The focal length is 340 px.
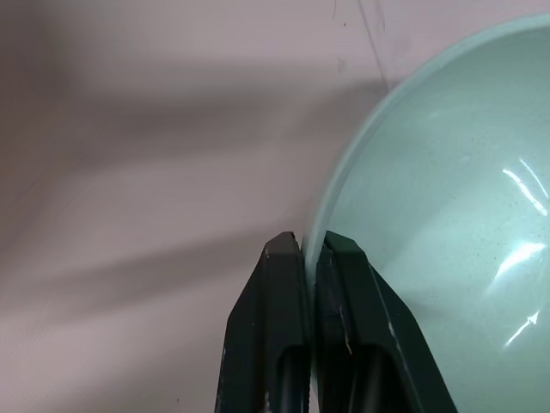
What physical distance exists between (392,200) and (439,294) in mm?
43

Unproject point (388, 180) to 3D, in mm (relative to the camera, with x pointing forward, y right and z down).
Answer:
(109, 39, -8)

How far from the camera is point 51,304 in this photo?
113 millimetres

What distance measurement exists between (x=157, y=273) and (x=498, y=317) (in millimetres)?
131

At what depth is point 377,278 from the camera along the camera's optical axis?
2.93 inches

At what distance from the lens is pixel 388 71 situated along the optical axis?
19.8 cm

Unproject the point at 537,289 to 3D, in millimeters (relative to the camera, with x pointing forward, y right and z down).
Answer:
(129, 103, 32)

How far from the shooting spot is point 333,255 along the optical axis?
0.075 m

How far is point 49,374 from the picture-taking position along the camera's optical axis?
0.365ft

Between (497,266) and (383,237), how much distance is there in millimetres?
52

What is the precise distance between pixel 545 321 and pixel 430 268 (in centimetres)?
5.1

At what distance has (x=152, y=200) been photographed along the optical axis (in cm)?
13.1

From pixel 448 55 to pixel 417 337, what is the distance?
5.6 cm

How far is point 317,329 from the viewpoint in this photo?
0.068 m

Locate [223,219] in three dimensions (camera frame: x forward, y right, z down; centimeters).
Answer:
(14.2, -1.9, 0.6)

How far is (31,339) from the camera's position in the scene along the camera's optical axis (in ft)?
0.361

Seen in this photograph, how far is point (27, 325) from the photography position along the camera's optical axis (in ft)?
0.360

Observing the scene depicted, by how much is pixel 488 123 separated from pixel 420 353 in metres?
0.089
